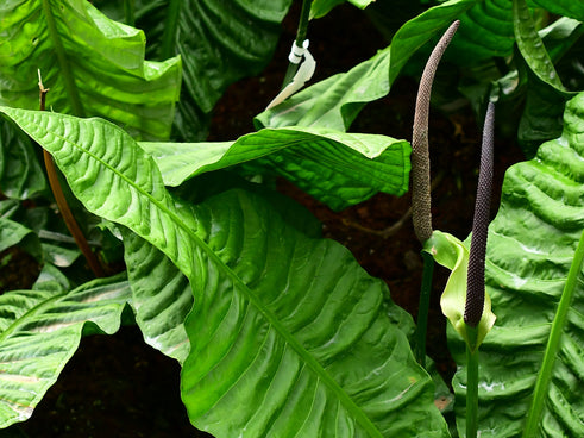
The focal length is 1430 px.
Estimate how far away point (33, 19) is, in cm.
146.3
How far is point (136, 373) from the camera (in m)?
1.645
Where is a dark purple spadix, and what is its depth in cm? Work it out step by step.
Pixel: (479, 225)
Opposite edges: (472, 325), (491, 104)
Apparent span = sqrt((491 - 472)^2 + (325 - 104)^2) = 222 px
True span: about 18.0 cm
Depth = focal length * true span / apparent span = 1430 * 18.0 / 222 = 115.9 cm
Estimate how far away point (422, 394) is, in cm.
141.4
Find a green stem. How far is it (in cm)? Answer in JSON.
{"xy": [470, 435], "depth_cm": 130.9}
